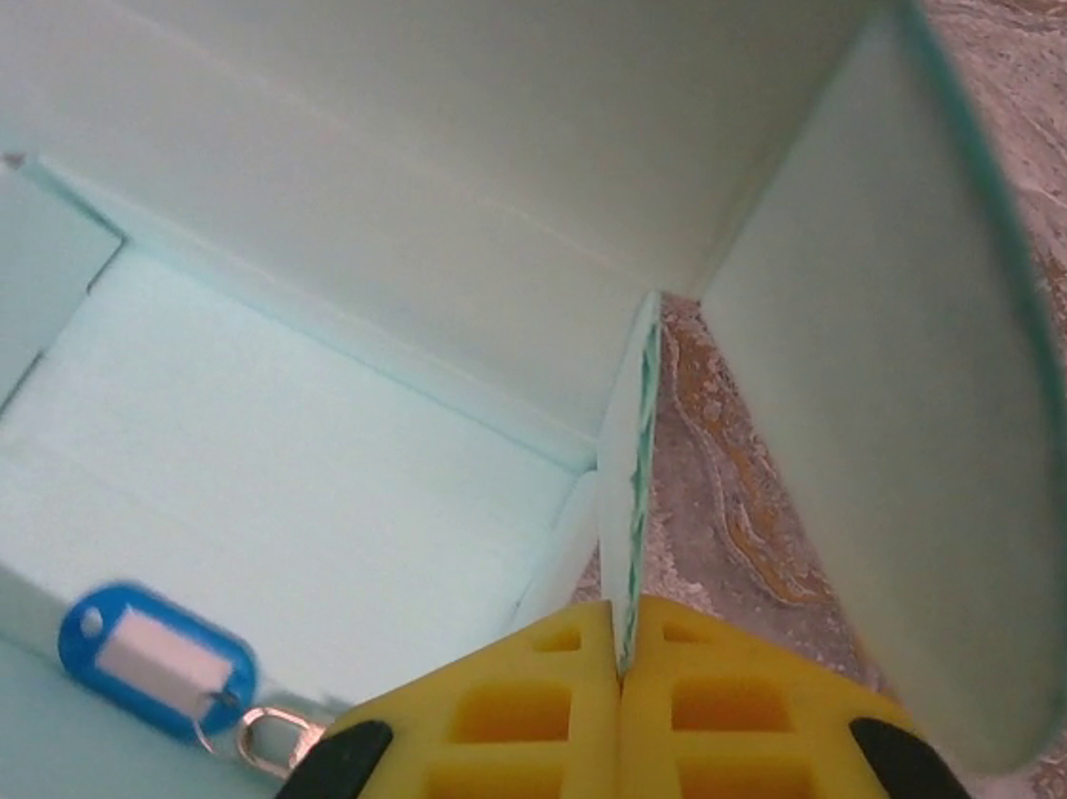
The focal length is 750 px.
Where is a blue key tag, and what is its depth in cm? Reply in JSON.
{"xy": [175, 670], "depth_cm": 17.8}
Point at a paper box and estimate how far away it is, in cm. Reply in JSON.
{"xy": [339, 419], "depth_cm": 19.9}
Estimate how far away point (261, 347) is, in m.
0.202
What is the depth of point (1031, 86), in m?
0.250
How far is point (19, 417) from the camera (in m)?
0.190
